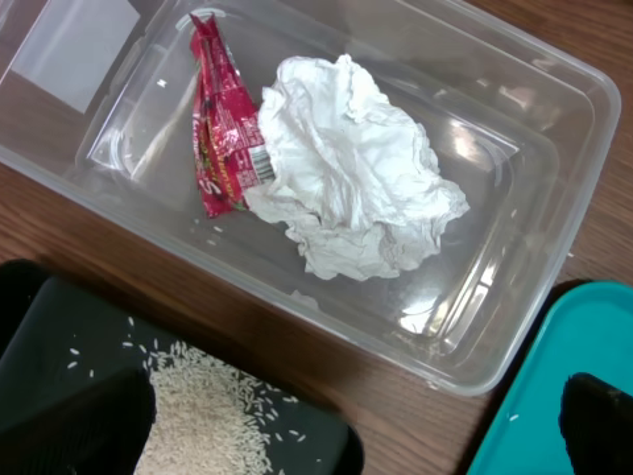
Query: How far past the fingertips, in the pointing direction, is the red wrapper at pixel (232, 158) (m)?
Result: 0.222 m
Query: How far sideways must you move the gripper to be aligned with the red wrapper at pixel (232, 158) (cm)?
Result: Left 8.7 cm
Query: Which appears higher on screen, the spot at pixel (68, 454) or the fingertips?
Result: The fingertips
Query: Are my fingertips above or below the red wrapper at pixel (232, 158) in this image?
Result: Below
